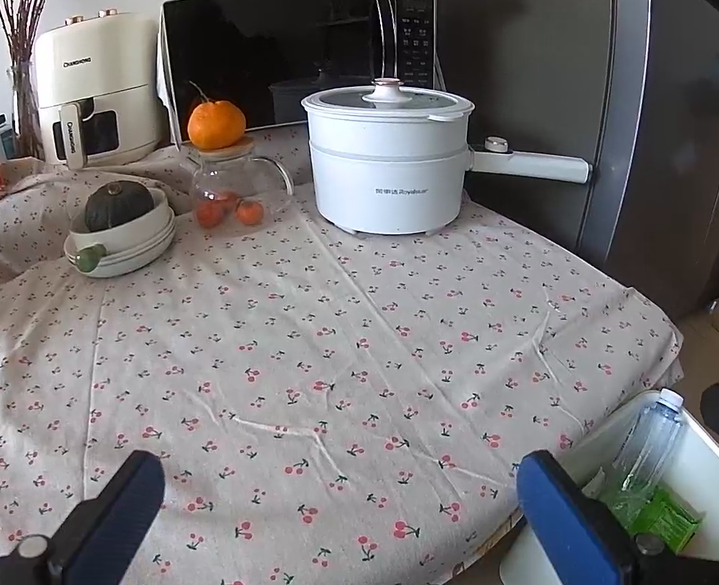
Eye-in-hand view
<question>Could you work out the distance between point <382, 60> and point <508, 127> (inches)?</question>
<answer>11.6</answer>
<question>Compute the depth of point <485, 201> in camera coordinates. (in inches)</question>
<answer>35.7</answer>
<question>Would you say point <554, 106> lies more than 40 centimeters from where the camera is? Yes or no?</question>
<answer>yes</answer>
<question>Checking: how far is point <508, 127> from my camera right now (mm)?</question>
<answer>771</answer>
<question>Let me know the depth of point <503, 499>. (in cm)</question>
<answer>26.2</answer>
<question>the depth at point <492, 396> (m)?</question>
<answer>0.340</answer>
